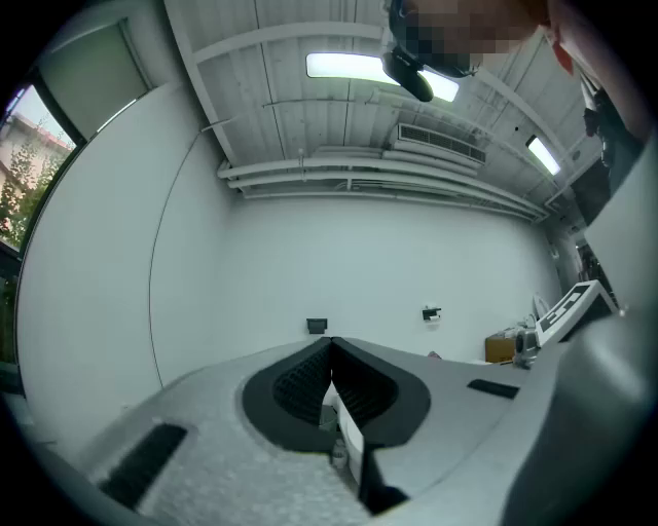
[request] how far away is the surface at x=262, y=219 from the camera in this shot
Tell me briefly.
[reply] The range from the camera to the surface at x=262, y=219 is 176 cm.
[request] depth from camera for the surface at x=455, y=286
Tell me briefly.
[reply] Relative to the camera, the surface at x=455, y=286 sits at a depth of 151 cm.
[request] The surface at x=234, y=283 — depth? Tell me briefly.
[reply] From the lens, the surface at x=234, y=283 is about 148 cm away.
